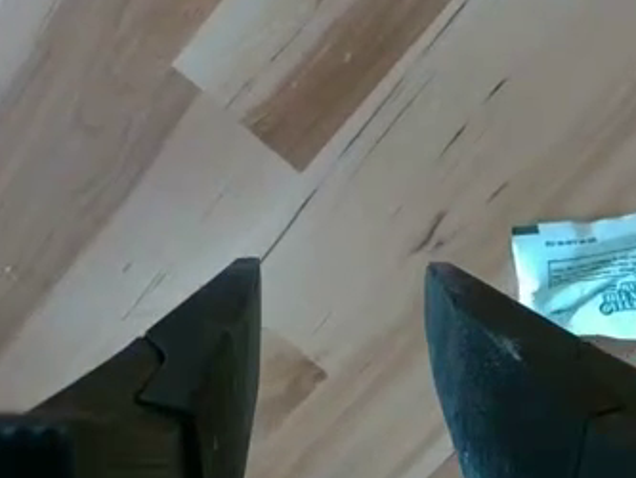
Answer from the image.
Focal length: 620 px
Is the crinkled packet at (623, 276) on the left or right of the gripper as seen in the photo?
It's right for the crinkled packet at (623, 276).
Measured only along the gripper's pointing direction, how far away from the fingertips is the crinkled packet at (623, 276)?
Estimated 4.9 cm.
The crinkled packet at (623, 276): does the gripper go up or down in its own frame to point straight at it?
It's down.
